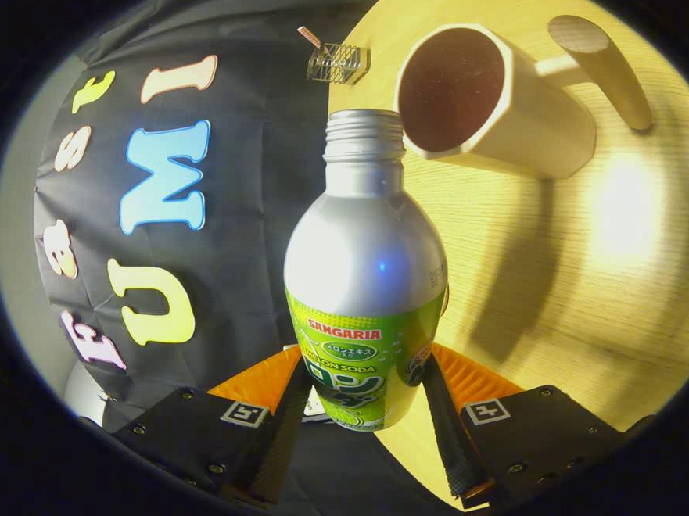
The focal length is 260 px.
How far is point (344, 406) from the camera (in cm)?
10.6
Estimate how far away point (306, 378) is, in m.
0.113
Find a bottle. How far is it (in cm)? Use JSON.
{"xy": [363, 281], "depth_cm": 7.5}
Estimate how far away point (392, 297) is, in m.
0.076
